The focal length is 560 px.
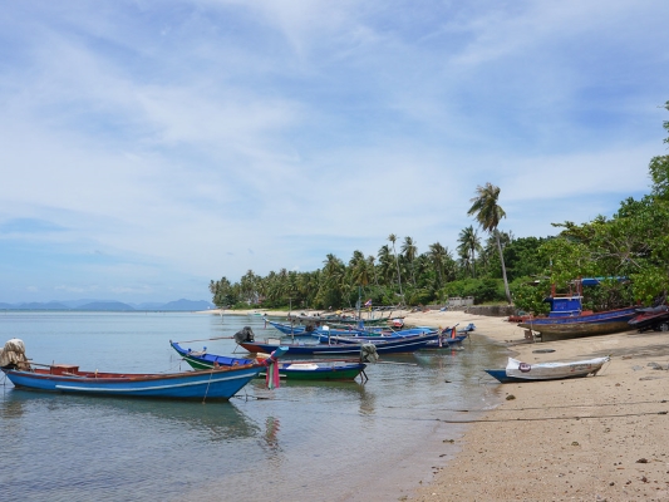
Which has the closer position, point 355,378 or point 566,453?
point 566,453

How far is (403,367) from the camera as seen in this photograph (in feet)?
93.6

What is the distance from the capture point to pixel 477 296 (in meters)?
68.8

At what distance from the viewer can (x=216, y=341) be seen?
52.0m

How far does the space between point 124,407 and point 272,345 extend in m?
14.7

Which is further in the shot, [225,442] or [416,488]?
[225,442]

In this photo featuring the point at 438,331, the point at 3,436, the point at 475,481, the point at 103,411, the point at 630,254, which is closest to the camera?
the point at 475,481

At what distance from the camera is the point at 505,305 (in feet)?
191

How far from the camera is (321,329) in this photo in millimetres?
45521

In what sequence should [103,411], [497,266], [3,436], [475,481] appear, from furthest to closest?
1. [497,266]
2. [103,411]
3. [3,436]
4. [475,481]

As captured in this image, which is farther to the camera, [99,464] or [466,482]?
[99,464]

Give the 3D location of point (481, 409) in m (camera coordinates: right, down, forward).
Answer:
(3.89, 4.21, 14.93)

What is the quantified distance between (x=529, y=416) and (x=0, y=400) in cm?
1865

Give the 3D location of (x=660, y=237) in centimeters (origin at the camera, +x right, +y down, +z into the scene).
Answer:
(1137, -46, 1969)

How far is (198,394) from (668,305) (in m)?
24.3

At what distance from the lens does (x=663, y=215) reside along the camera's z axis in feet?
66.6

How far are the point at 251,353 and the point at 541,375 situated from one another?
1945 centimetres

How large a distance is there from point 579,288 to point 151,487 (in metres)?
29.8

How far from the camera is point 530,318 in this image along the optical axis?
3603 centimetres

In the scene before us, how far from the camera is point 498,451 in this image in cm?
993

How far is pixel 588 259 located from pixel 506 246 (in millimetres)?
54393

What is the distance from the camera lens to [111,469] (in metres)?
11.6

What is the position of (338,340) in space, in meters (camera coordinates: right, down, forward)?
(0.24, 5.83, 36.44)
